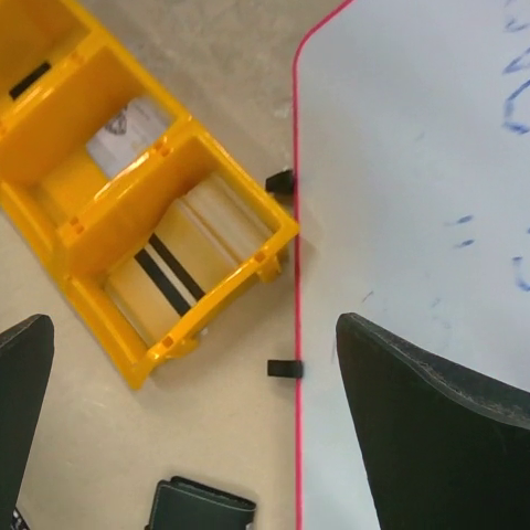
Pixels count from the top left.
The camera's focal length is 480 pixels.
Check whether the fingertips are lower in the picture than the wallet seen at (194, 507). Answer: No.
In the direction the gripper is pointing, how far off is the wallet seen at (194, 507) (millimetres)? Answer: The wallet seen at (194, 507): 9 millimetres.
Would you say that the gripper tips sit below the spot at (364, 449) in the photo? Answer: No.
